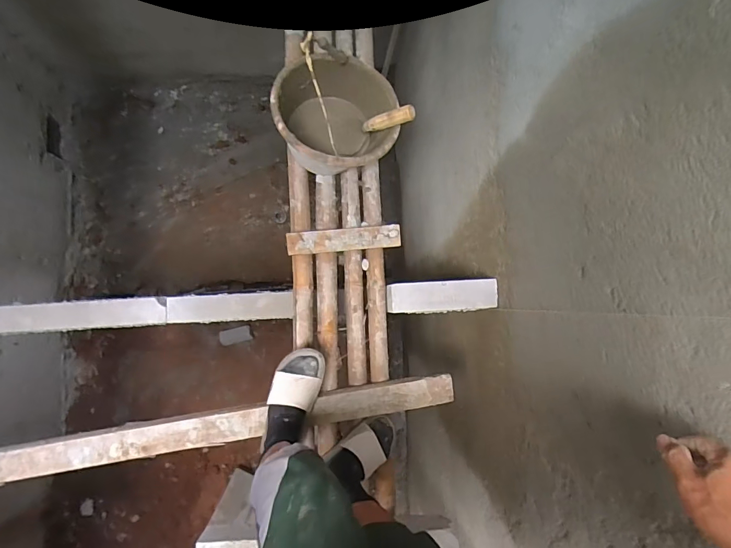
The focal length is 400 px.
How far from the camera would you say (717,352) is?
1.456 ft

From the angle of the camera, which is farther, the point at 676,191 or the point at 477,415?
the point at 477,415

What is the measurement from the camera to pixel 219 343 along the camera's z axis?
102.10 inches

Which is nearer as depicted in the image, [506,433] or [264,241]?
[506,433]

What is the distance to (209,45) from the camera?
2.428 meters

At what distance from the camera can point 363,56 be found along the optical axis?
112.7 centimetres

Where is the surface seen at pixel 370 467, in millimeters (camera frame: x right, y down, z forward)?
(12, 470, 978)

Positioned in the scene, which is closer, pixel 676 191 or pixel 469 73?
pixel 676 191

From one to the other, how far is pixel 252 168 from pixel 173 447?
6.567 feet

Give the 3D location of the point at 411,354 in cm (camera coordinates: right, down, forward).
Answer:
(26.2, 46.2, 231.5)

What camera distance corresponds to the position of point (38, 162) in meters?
2.268

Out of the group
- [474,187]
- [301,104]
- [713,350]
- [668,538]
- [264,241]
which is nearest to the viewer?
[713,350]

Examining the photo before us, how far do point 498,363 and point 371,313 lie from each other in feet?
1.157

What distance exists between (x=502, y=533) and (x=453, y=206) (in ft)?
3.197

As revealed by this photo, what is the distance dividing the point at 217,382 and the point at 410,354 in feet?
4.147

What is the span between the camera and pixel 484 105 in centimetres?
109.2

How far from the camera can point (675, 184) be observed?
0.492 m

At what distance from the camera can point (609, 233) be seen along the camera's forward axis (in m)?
0.612

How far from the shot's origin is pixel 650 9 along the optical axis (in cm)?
52.2

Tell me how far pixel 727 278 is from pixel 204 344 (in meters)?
2.649

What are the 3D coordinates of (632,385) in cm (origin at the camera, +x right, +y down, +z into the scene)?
(37.4, 15.6, 56.5)

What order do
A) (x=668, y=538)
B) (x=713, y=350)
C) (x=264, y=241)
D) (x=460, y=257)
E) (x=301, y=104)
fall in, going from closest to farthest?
(x=713, y=350) → (x=668, y=538) → (x=301, y=104) → (x=460, y=257) → (x=264, y=241)

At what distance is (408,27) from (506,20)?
1.360 meters
